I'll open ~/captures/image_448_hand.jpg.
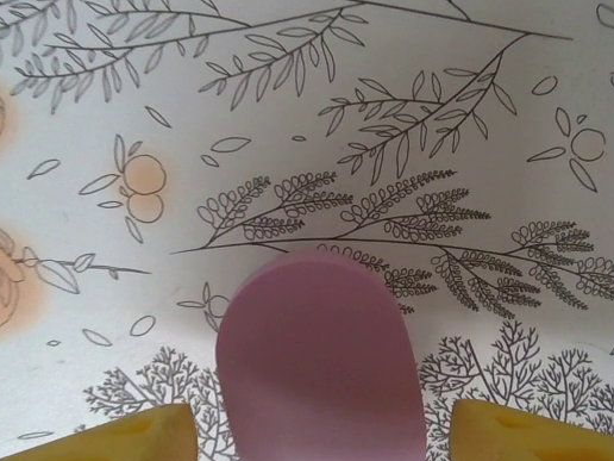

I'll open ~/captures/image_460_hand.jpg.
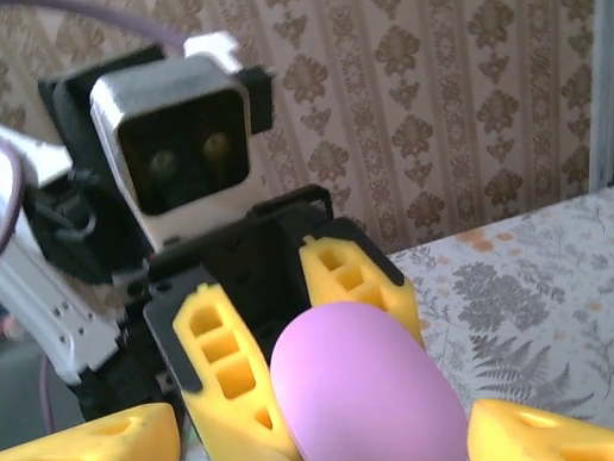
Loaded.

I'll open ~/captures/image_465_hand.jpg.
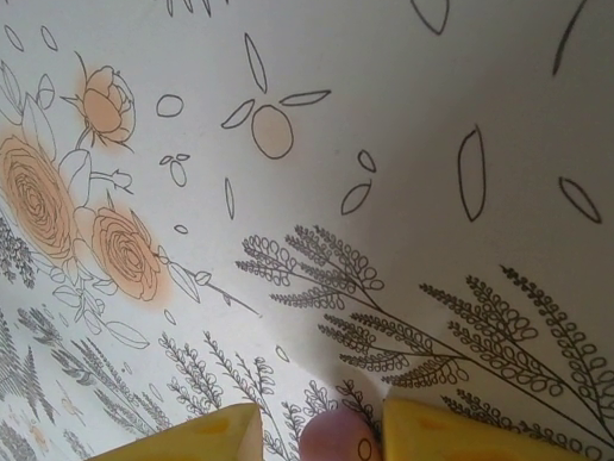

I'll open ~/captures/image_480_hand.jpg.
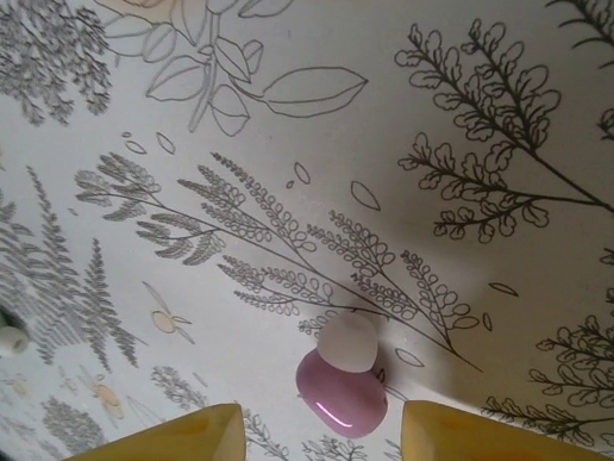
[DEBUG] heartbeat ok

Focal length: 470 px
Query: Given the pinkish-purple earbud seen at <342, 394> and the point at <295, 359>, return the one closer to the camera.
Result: The pinkish-purple earbud seen at <342, 394>
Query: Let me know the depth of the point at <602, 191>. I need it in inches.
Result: Approx. 2.6 in
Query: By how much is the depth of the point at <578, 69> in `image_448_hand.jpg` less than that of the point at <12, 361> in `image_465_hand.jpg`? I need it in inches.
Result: 4.4 in
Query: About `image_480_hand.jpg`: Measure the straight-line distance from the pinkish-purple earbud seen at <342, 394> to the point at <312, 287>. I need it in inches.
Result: Approx. 0.9 in
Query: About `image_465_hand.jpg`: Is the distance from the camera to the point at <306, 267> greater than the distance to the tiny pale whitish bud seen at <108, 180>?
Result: Nope
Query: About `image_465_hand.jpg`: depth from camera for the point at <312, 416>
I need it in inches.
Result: Approx. 4.1 in
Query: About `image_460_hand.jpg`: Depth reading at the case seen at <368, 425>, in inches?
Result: Approx. 4.4 in
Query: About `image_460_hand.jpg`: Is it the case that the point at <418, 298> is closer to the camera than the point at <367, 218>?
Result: Yep
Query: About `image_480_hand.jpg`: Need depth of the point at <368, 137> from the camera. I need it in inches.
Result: Approx. 3.2 in
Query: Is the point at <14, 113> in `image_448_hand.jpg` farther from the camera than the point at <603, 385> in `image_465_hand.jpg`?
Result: Yep
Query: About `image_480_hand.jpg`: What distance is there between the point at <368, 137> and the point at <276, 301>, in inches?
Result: Approx. 1.9 in
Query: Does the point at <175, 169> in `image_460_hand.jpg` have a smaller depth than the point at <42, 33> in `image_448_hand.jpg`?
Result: Nope
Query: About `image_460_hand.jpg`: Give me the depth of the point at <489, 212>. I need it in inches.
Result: Approx. 32.7 in
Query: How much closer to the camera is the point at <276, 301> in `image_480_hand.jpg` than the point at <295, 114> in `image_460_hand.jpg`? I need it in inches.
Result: 24.1 in
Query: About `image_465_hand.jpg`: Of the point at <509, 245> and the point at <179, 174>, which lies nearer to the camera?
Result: The point at <509, 245>
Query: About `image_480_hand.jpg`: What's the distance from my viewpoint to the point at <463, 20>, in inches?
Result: Approx. 2.6 in
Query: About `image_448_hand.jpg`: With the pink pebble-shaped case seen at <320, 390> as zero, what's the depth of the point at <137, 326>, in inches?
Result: Approx. 1.1 in
